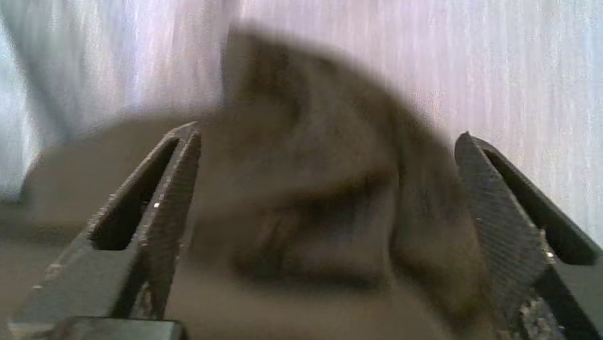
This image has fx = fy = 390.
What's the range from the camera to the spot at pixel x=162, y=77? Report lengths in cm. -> 17.0cm
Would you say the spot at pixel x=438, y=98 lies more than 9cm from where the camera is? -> Yes
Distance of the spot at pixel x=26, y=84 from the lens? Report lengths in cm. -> 17.8cm
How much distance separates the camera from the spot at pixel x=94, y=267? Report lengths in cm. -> 7.0cm
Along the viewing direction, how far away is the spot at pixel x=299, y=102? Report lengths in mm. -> 167mm
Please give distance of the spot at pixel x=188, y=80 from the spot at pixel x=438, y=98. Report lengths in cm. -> 11.0cm
